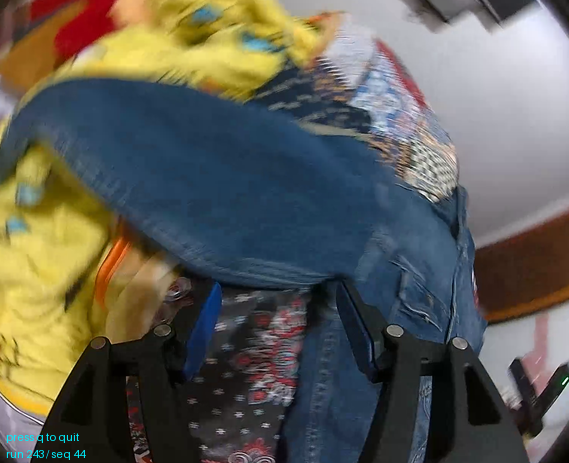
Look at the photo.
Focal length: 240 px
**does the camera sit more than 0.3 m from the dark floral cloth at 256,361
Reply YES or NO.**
NO

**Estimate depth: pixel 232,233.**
0.141 m

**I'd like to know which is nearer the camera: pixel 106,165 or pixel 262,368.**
pixel 106,165

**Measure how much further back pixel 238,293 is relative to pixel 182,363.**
0.098 m

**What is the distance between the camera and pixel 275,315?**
0.162 m

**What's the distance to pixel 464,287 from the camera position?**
0.297 m

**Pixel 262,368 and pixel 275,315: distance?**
0.041 m

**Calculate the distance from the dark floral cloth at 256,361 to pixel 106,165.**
0.160 m

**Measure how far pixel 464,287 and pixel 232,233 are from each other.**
0.376 m

